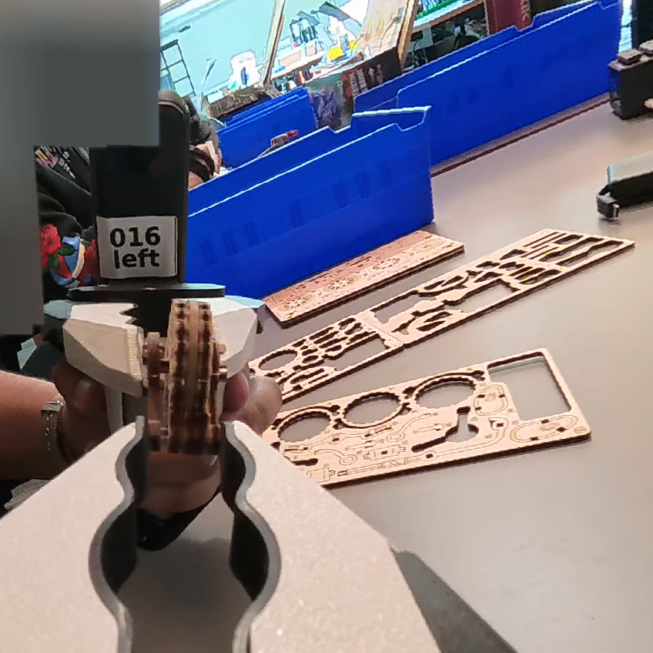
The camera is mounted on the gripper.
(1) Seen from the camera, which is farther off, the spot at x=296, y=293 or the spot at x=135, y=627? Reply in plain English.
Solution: The spot at x=296, y=293 sits farther back.
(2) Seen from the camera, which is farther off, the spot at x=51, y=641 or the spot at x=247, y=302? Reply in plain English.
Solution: The spot at x=247, y=302 sits farther back.
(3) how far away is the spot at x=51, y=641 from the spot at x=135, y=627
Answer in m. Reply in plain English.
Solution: 0.223 metres or so.
